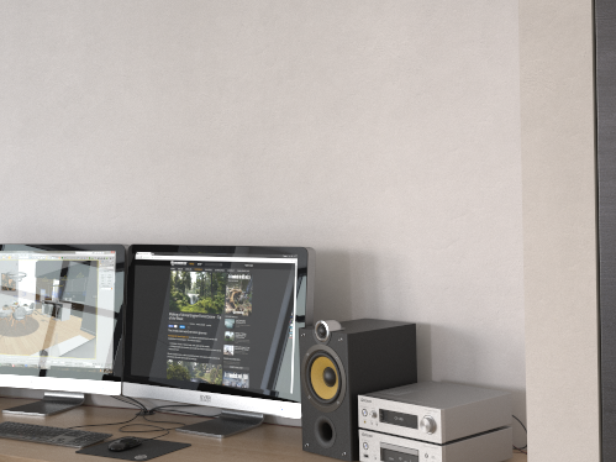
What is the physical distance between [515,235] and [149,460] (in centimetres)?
111

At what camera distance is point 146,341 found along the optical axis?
335 cm

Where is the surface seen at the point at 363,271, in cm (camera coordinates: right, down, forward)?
(16, 11, 305)

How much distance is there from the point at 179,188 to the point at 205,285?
374 millimetres

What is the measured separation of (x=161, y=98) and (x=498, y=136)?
115cm

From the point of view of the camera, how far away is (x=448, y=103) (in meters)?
2.86

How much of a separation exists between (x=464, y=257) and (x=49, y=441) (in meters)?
1.27

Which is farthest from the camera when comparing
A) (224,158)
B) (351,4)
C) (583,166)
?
(224,158)

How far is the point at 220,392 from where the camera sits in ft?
10.3

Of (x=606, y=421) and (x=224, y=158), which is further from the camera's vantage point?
(x=224, y=158)

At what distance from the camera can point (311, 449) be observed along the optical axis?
2872 millimetres

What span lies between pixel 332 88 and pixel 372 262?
500 millimetres

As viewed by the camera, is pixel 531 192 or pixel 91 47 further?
pixel 91 47

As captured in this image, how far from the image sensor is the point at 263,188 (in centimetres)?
323

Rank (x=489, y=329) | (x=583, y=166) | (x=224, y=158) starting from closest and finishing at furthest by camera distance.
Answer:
(x=583, y=166) < (x=489, y=329) < (x=224, y=158)

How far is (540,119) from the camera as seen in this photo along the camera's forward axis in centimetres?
208

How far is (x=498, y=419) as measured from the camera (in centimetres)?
264

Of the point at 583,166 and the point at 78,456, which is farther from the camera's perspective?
the point at 78,456

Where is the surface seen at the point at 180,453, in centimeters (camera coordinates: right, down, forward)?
(-33, 59, 294)

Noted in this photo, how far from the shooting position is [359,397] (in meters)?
2.73

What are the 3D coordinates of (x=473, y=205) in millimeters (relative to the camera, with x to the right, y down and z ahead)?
(432, -66, 2839)

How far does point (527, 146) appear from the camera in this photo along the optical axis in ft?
6.89

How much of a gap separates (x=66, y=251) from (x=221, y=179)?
59 cm
